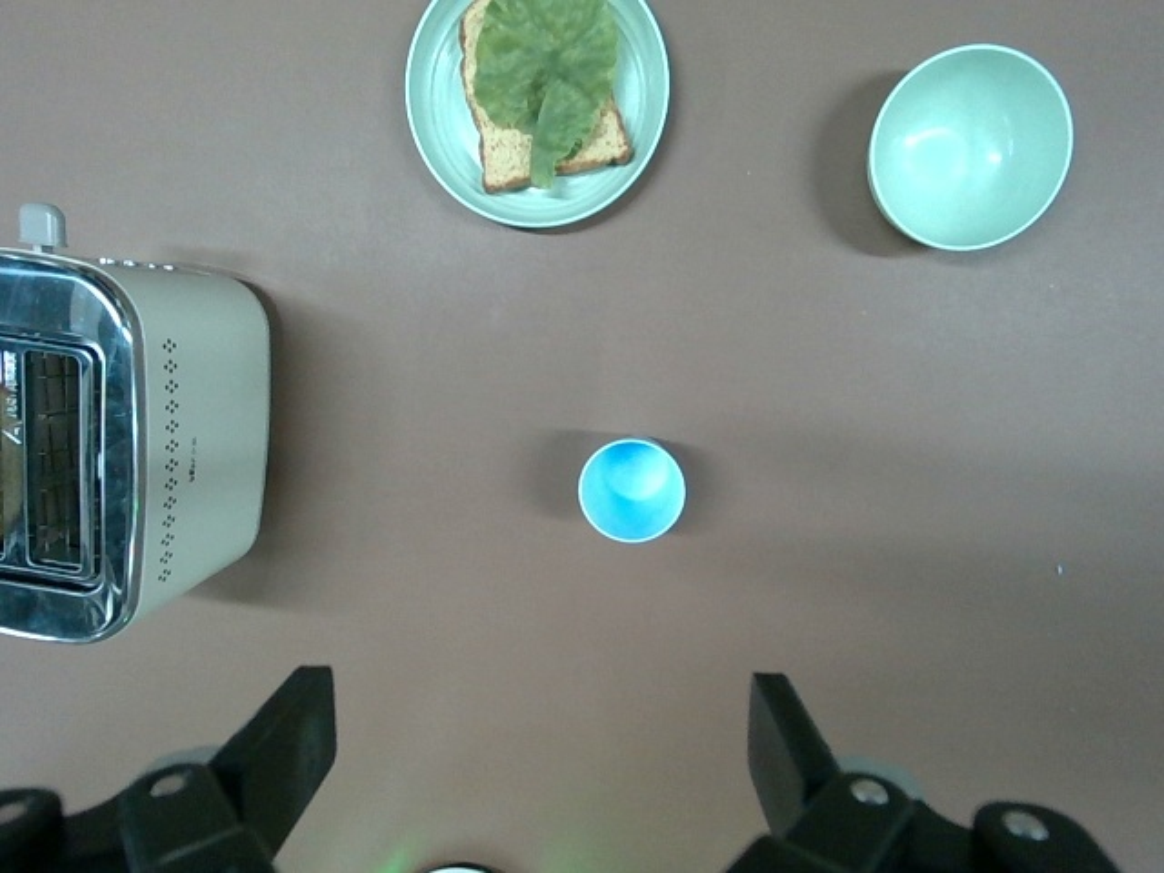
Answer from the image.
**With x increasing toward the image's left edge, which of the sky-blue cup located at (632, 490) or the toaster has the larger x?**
the toaster

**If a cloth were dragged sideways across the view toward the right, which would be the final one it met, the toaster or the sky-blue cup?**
the sky-blue cup

